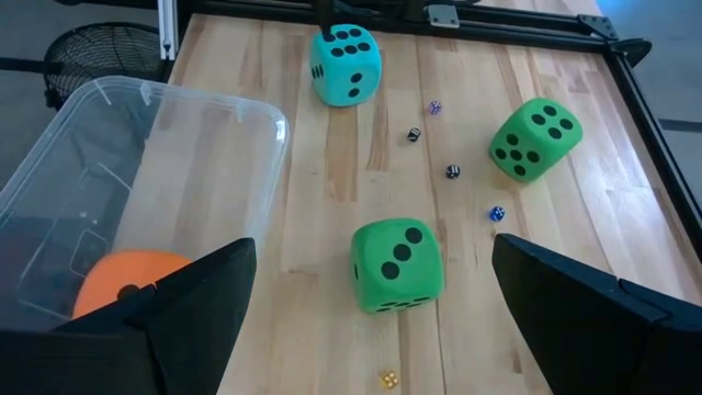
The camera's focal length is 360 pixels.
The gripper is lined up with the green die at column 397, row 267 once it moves 3.4 cm to the right and 12.4 cm down.
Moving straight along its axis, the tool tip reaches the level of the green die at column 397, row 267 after 19.2 cm.
